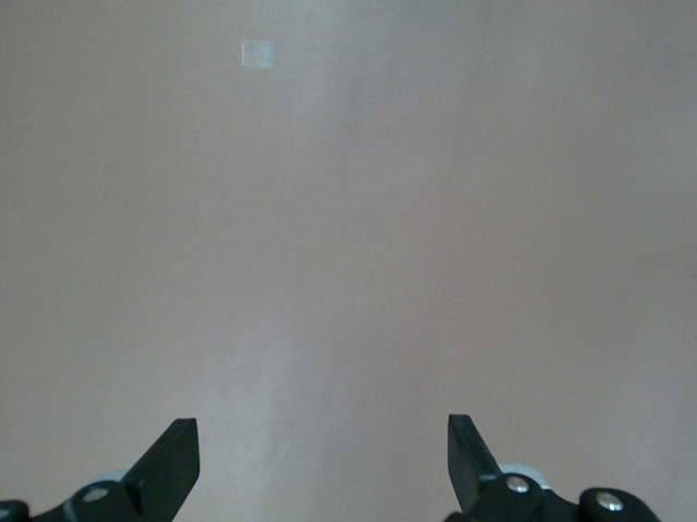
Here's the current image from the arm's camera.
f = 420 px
the surface at [414, 214] distance to camera: 0.406 metres
the surface at [86, 435] distance to camera: 0.421 metres
the surface at [384, 302] distance to camera: 0.417 metres
the surface at [284, 95] distance to camera: 0.387 metres
the surface at [559, 240] distance to camera: 0.415 metres
the surface at [232, 377] distance to camera: 0.420 metres
